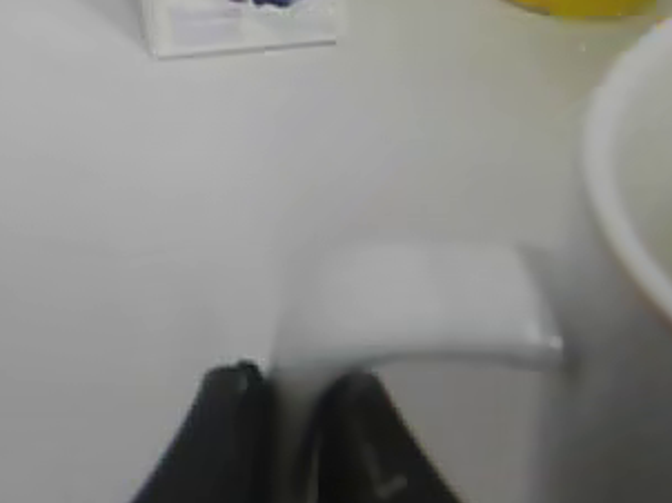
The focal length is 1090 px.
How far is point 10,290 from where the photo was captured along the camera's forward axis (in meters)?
0.21

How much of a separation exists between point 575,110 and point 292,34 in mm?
75

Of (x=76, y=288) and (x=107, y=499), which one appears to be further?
(x=76, y=288)

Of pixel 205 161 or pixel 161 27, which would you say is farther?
pixel 161 27

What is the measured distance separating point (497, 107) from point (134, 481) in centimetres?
14.0

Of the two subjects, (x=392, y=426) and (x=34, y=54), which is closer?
(x=392, y=426)

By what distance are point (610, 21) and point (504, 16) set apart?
0.097ft

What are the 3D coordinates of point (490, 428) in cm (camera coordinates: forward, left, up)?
(18.5, -2.5, -2.9)

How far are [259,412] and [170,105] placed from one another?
6.78 inches

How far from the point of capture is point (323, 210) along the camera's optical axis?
23.5 centimetres

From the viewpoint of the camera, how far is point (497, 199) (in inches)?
9.50

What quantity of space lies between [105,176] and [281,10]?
0.07 m

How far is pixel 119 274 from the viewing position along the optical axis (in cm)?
21.5

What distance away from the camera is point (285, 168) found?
9.74 inches

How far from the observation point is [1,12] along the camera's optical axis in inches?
11.93

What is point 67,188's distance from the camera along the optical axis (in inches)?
9.36

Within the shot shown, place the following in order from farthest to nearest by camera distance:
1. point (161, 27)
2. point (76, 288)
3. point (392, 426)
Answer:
point (161, 27), point (76, 288), point (392, 426)

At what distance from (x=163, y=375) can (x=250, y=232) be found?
0.145ft

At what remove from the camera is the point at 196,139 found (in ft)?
0.83

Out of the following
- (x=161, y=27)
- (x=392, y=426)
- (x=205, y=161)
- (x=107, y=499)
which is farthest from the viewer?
(x=161, y=27)

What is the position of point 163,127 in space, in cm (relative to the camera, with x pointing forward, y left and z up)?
(25.8, 4.1, 2.9)

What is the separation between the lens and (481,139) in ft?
0.85

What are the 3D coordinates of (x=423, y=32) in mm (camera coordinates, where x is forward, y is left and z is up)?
(303, -25, 61)
